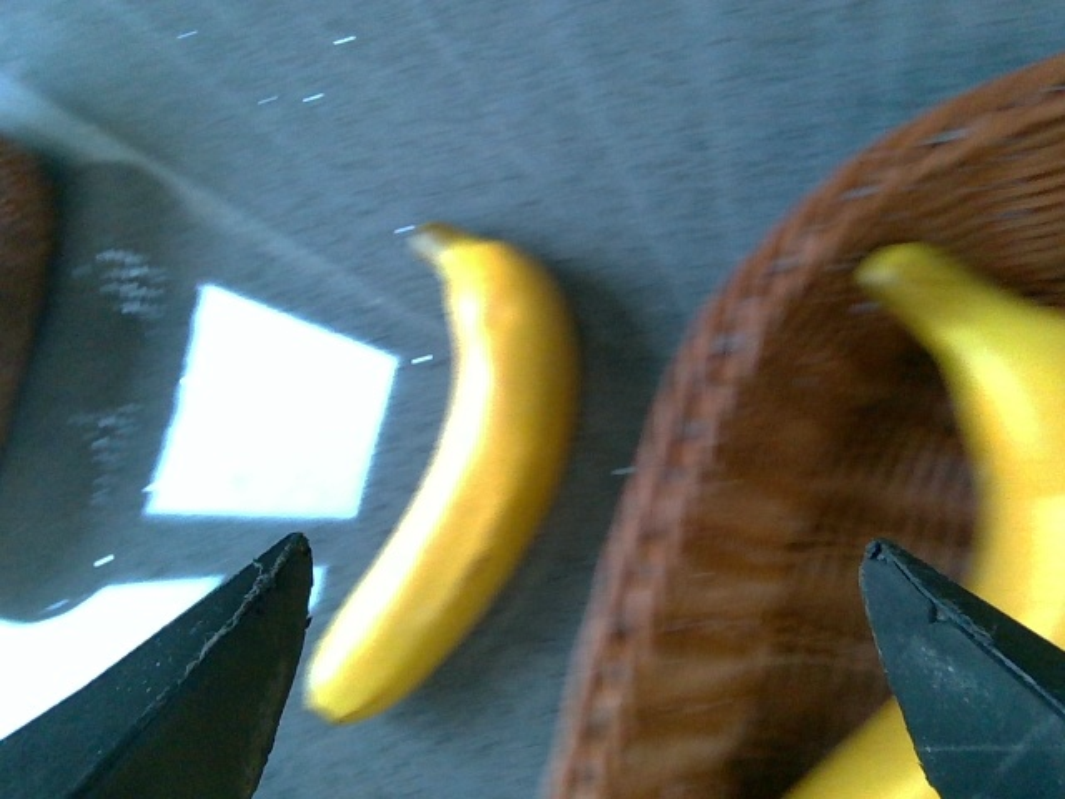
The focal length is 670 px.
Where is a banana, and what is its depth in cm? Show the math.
Position in the image: (460, 540)
Endpoints: (407, 694), (512, 247)
Size in pixels = √((512 − 407)² + (694 − 247)²) = 459 px
Actual size ≈ 15.8 cm
Depth = focal length × actual size / size in pixels = 670 × 15.8 / 459 = 23.1 cm
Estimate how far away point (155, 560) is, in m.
0.326
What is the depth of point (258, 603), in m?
0.082
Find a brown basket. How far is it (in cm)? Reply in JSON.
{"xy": [801, 441], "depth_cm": 18.7}
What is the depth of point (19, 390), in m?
0.384
